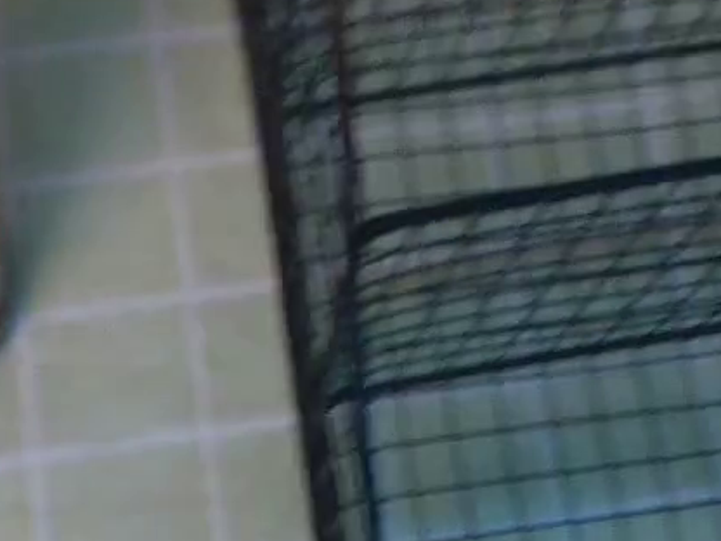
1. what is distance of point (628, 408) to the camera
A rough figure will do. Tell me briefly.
From the viewpoint of this photo, point (628, 408) is 45 centimeters away.
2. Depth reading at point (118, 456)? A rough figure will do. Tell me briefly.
Relative to the camera, point (118, 456) sits at a depth of 43 centimeters.
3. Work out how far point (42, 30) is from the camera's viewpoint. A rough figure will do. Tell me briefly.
The distance between the lens and point (42, 30) is 47 centimeters.
